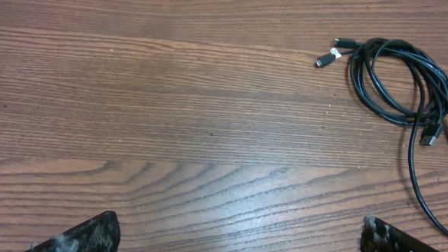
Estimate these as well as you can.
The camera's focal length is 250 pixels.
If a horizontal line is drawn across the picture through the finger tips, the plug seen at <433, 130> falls above it.
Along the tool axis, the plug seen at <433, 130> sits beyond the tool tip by 20 cm.
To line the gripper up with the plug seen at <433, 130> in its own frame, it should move 23 cm to the right and 5 cm down.
